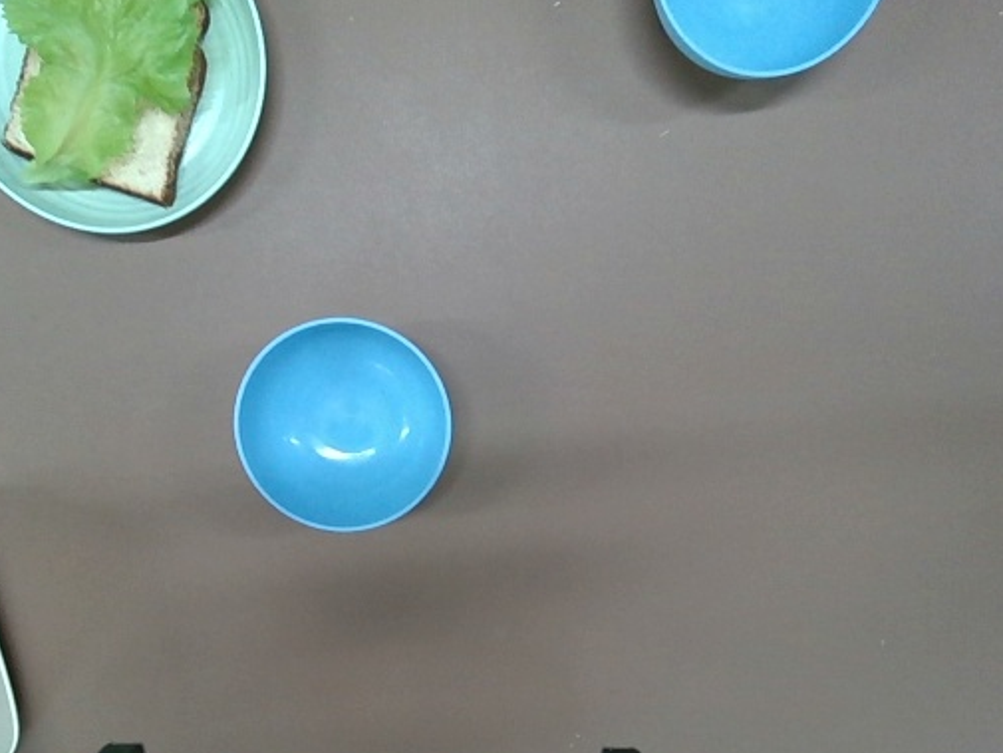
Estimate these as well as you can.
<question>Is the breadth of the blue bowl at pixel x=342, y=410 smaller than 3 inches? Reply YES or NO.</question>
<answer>NO.</answer>
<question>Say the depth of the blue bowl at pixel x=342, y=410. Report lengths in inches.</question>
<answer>20.2 inches.</answer>
